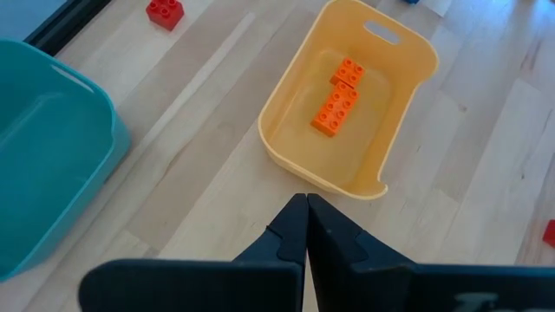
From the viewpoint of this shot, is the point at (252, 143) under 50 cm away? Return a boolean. true
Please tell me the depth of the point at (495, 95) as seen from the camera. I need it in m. 0.415 m.
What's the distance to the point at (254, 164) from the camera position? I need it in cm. Approximately 34.4 cm.
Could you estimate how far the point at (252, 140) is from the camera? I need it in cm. Approximately 35.0 cm.
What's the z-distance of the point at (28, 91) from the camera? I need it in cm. The depth is 30.5 cm.
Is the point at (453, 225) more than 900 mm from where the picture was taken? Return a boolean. false
